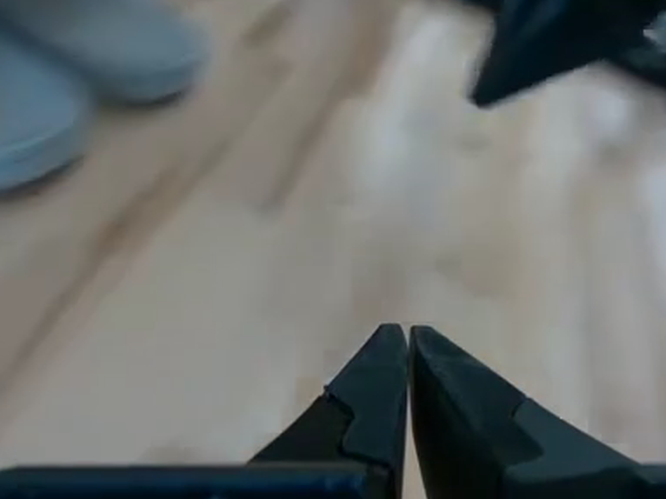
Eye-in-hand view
For this image, determine the depth of the spot at pixel (553,426). (in metres) Answer in a sentence. It's 0.065 m away.
Guess how far the spot at pixel (661,332) is from the lens. (in metres) Tell me briefly. 0.333 m, roughly.
For this photo, is the spot at pixel (571,14) or the spot at pixel (327,133) closer to the camera? Answer in a sentence. It's the spot at pixel (571,14).
distance camera the spot at pixel (647,425)
(in metres) Answer in a sentence. That's 0.280 m.
